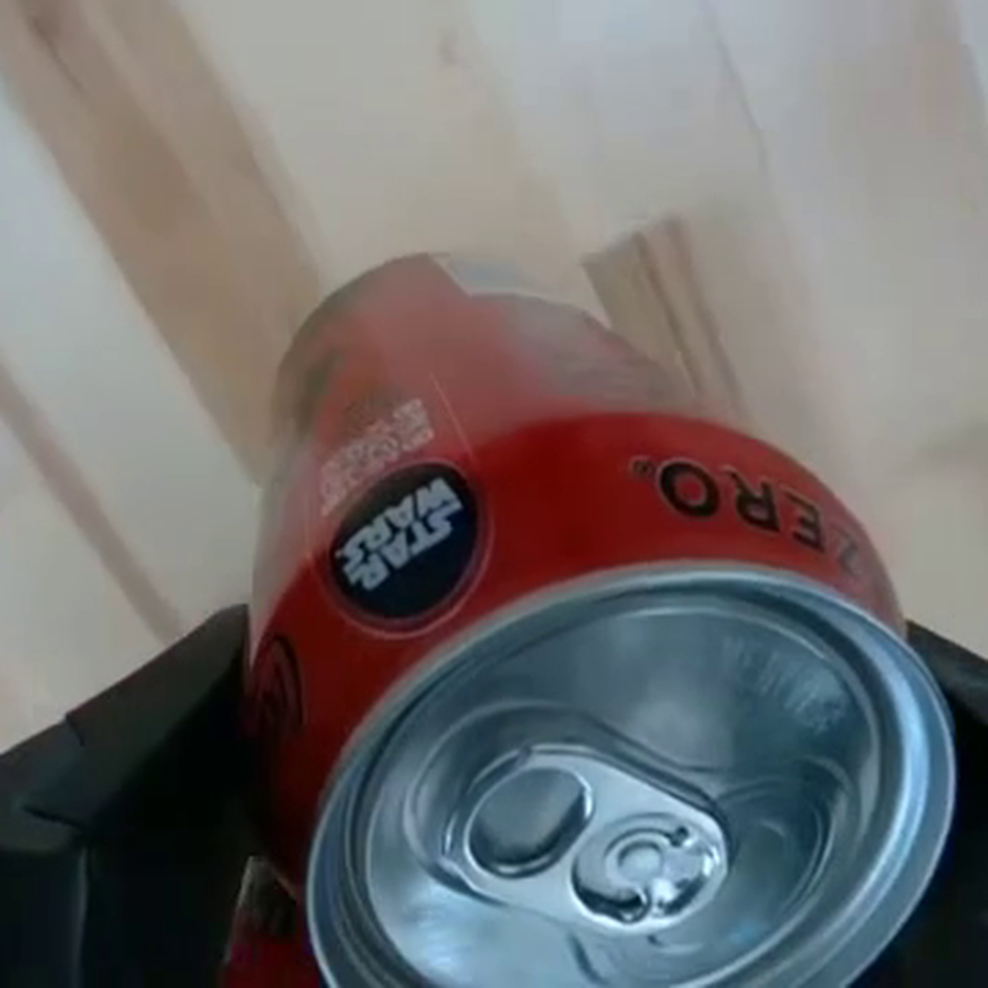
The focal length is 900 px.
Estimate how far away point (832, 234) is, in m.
0.194
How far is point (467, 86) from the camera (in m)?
0.183
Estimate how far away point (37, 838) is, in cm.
5.7
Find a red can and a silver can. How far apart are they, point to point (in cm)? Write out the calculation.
Red can: at (542, 536), depth ≈ 6.9 cm
Silver can: at (638, 805), depth ≈ 7.6 cm
Difference across the image ≈ 2.5 cm
Depth difference = 7.6 - 6.9 = 0.7 cm
Distance = √(difference across the image² + depth difference²) = √(2.5² + 0.7²) = 2.6 cm
